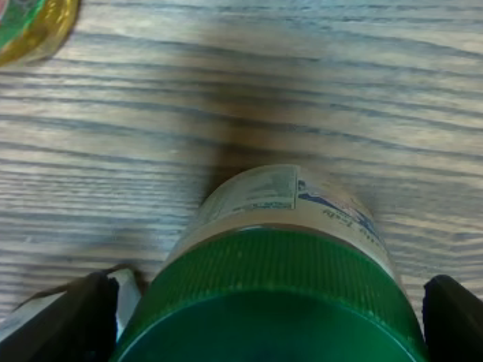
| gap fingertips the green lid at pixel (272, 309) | 26 mm |
